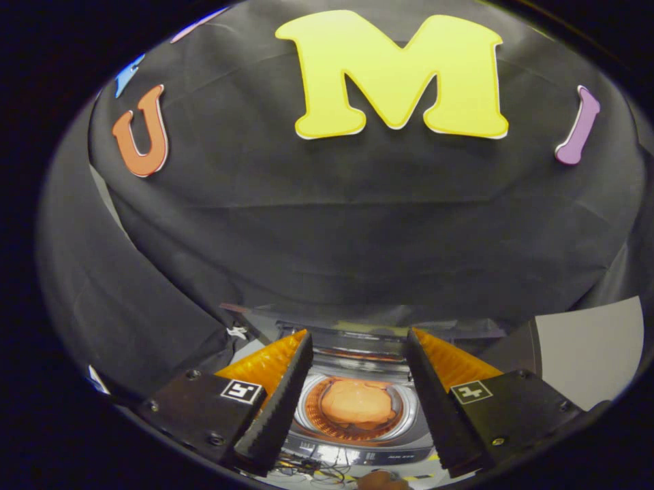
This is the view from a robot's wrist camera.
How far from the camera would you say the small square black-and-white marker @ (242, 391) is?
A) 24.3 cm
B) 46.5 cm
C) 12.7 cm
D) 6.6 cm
D) 6.6 cm

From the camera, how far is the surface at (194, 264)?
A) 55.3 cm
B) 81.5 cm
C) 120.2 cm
B) 81.5 cm

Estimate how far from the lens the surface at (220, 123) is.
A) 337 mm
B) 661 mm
A) 337 mm

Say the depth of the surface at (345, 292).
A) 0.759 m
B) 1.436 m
A) 0.759 m

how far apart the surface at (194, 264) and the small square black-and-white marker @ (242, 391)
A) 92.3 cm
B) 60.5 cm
A) 92.3 cm

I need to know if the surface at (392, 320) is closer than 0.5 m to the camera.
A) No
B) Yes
A) No

